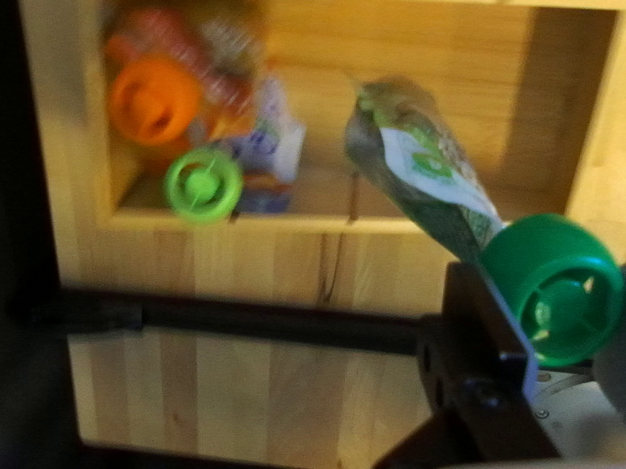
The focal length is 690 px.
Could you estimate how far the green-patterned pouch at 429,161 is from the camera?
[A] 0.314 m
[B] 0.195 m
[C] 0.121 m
B
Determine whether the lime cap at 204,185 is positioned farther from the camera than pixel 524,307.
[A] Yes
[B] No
A
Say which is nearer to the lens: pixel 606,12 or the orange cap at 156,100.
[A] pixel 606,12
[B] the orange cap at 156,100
B
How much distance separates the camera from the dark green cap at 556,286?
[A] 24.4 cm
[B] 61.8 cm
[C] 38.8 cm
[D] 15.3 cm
D
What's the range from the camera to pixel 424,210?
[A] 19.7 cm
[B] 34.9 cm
A
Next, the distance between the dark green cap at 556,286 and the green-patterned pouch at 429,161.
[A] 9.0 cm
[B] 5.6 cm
B
